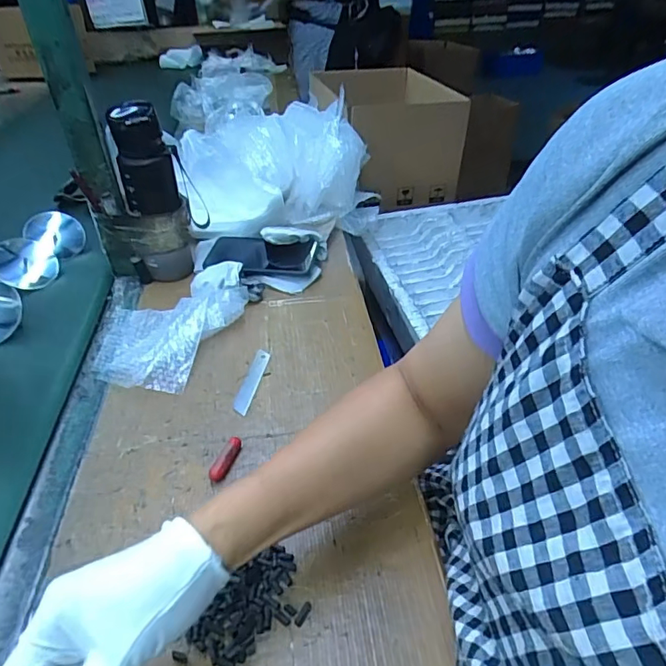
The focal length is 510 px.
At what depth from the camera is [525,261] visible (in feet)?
0.820

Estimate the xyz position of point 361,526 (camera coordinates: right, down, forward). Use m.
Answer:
(0.025, 0.165, 0.433)

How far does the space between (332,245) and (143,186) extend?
0.296 metres

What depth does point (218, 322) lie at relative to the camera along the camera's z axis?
0.626m

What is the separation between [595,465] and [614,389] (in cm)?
3.1

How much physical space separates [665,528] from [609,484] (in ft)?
0.072

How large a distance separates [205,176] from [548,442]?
2.092ft

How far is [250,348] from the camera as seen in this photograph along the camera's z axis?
0.620m

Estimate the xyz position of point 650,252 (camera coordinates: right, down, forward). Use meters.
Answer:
(0.122, -0.031, 0.195)

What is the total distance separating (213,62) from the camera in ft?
5.902

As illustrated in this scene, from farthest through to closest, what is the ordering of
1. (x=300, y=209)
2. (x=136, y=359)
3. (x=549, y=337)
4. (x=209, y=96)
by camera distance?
1. (x=209, y=96)
2. (x=300, y=209)
3. (x=136, y=359)
4. (x=549, y=337)

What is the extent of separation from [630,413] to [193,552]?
0.242 metres

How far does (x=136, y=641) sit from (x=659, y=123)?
1.125ft

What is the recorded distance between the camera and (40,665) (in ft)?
0.848

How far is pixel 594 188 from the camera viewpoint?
0.214m

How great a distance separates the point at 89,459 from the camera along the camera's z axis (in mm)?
490

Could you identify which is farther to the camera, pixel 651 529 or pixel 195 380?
pixel 195 380

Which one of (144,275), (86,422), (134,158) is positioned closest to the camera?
(86,422)

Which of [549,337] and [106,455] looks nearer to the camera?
[549,337]

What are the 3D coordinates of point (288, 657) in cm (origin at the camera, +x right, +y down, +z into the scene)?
(-3.1, 22.6, 35.4)

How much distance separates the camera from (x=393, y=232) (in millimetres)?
1039

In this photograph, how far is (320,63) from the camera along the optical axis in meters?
1.631

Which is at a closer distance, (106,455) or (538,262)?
(538,262)
